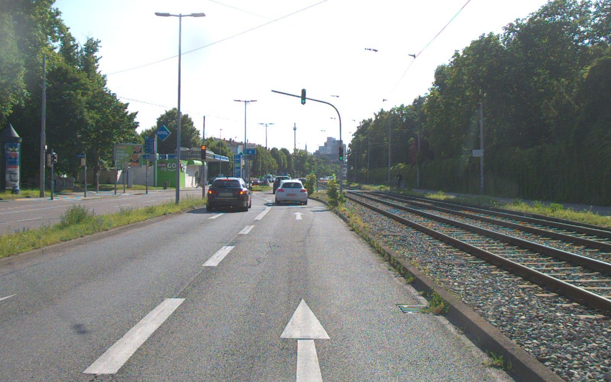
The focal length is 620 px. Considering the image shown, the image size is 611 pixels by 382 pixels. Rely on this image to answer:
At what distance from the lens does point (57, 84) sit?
71761 millimetres

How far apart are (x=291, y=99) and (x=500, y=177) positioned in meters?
16.5

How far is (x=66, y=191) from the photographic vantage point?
72.0m

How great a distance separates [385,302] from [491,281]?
7.29 ft

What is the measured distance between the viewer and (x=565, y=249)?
1385 centimetres

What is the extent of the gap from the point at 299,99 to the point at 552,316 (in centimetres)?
3045

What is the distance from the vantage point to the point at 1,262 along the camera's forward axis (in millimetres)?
10770

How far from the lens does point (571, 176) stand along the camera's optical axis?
32.3m

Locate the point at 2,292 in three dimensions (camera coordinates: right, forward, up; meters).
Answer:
(-4.12, 8.46, -1.31)

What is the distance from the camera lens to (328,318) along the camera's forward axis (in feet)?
23.3

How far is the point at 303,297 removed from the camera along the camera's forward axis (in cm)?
822

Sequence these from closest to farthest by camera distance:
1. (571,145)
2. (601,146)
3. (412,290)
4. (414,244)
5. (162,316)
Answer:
(162,316), (412,290), (414,244), (601,146), (571,145)

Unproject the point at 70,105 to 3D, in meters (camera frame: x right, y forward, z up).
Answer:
(-26.47, 69.39, 9.24)

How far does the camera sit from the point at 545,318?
6.76 metres

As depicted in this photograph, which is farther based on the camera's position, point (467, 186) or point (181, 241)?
point (467, 186)

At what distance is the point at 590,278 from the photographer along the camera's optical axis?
10062 millimetres

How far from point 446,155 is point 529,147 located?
18777 millimetres

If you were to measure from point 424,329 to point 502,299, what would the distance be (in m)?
1.94

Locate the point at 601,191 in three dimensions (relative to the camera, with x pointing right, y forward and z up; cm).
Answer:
(1418, 2936, -4)

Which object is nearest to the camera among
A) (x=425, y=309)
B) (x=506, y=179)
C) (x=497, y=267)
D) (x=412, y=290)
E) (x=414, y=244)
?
(x=425, y=309)

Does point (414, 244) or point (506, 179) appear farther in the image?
point (506, 179)

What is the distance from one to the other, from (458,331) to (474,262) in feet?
17.1

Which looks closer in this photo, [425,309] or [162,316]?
[162,316]
